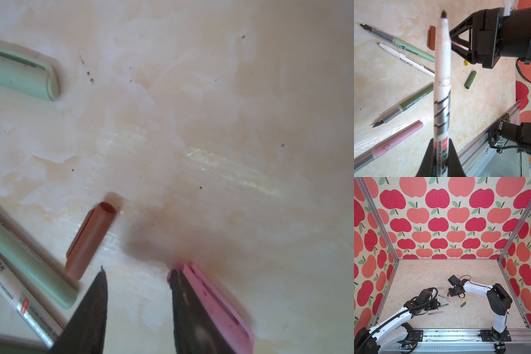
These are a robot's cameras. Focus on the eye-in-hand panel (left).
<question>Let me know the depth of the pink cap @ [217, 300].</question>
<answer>The depth is 11.4 centimeters.</answer>
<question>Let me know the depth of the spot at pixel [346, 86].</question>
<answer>The depth is 10.2 centimeters.</answer>
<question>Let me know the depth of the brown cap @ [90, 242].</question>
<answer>The depth is 10.1 centimeters.</answer>
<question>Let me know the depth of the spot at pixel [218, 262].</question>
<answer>The depth is 11.5 centimeters.</answer>
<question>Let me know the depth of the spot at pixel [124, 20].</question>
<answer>The depth is 9.0 centimeters.</answer>
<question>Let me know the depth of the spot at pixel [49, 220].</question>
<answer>The depth is 10.6 centimeters.</answer>
